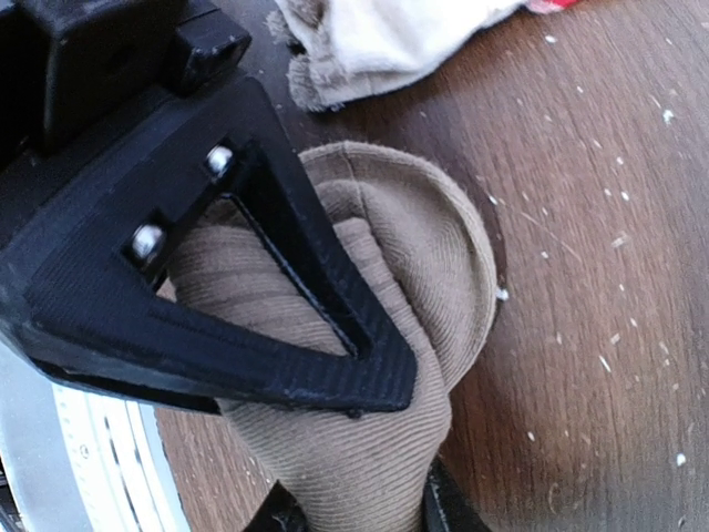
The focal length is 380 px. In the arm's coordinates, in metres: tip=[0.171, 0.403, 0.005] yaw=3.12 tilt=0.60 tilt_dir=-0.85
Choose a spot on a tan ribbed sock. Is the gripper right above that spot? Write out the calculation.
Tan ribbed sock: pixel (410, 229)
Going straight down, the gripper lands at: (372, 459)
Gap right in the picture ≈ 0.015 m
Gap up in the picture ≈ 0.062 m
Picture right, in the arm's axes = (cos(yaw), sin(yaw)) = (cos(3.12), sin(3.12)) = (-1.000, 0.022)
Picture up, in the arm's axes = (-sin(yaw), cos(yaw)) = (-0.022, -1.000)
Move = gap right × picture right + gap up × picture up = 0.015 × (-1.000, 0.022) + 0.062 × (-0.022, -1.000) = (-0.016, -0.062) m
Target = tip + move = (0.171, 0.403) + (-0.016, -0.062) = (0.155, 0.341) m
Distance to move = √((-0.016)² + (-0.062)²) = 0.064 m
Lined up (within 0.02 m)? 0.064 ≥ 0.02, so no
